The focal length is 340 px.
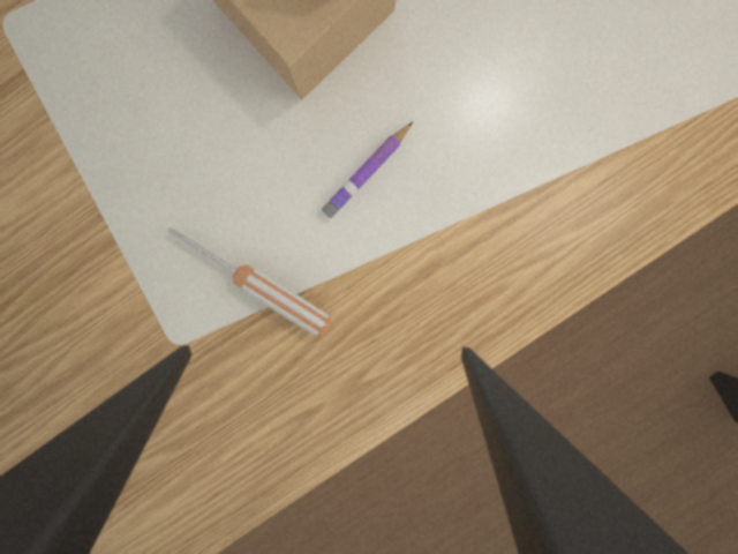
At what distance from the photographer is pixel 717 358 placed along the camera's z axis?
1.152 m

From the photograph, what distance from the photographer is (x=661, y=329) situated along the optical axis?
1134 millimetres

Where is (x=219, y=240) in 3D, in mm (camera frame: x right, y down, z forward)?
(-105, -26, 243)

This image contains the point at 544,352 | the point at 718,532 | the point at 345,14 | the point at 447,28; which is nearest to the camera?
the point at 345,14

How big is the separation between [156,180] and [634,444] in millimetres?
1551

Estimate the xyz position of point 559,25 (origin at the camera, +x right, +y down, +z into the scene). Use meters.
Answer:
(0.130, -0.171, 0.235)

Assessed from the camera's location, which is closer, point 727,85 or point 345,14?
point 345,14

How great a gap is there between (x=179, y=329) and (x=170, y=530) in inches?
6.28

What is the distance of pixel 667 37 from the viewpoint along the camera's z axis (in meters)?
0.239

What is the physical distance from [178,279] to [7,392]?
0.151 metres

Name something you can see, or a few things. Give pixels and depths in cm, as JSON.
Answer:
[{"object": "pen", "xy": [364, 172], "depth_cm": 23.2}, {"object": "screwdriver", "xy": [270, 293], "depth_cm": 23.1}]

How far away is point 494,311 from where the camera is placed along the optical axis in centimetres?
25.6

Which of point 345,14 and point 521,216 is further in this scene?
point 521,216

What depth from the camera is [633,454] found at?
118.0 cm

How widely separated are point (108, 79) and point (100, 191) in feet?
0.242

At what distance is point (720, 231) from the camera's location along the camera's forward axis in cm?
110.5

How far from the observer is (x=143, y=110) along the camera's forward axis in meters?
0.231

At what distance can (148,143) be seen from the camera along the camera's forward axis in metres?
0.234
